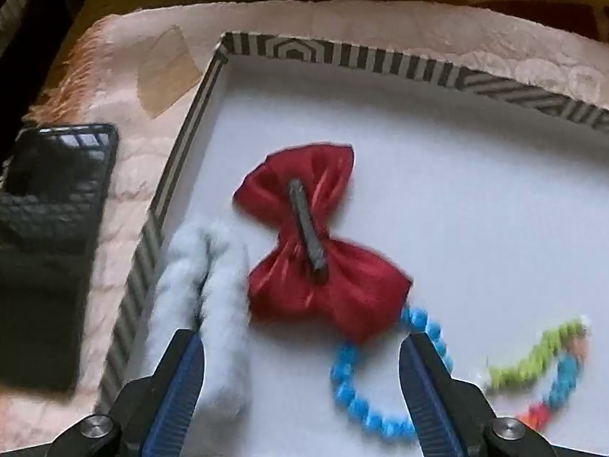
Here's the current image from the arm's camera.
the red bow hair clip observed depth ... 20.1 cm
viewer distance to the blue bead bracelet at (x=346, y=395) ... 18.9 cm
